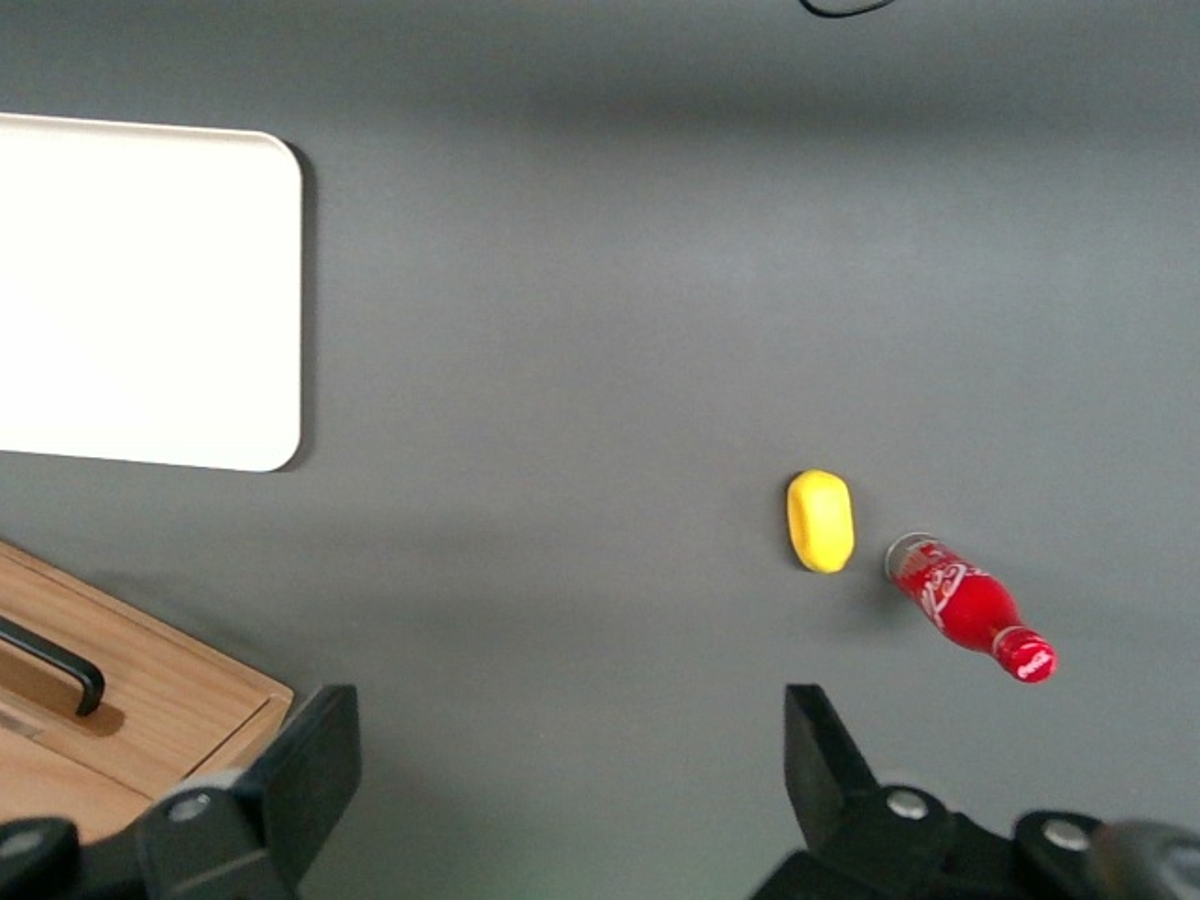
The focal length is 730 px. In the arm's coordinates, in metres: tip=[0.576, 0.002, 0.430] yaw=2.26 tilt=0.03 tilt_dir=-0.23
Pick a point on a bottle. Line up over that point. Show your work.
Bottle: at (960, 599)
Spot straight below the gripper: (611, 439)
Offset right in the picture ≈ 0.233 m
Offset up in the picture ≈ -0.095 m
Picture right, in the arm's axes = (cos(yaw), sin(yaw)) = (cos(2.26), sin(2.26)) = (-0.636, 0.772)
Picture up, in the arm's axes = (-sin(yaw), cos(yaw)) = (-0.772, -0.636)
Move = offset right × picture right + offset up × picture up = 0.233 × (-0.636, 0.772) + (-0.095) × (-0.772, -0.636) = (-0.075, 0.240) m
New position = tip + move = (0.576, 0.002) + (-0.075, 0.240) = (0.501, 0.242) m
Length of the move = √((-0.075)² + 0.240²) = 0.251 m
Lined up before the move (within 0.02 m)? 0.251 ≥ 0.02, so no
